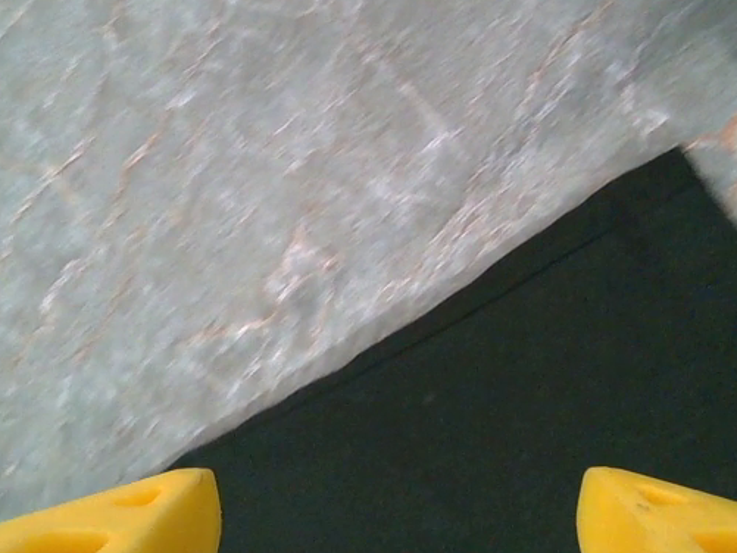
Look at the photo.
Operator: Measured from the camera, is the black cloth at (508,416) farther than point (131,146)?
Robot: No
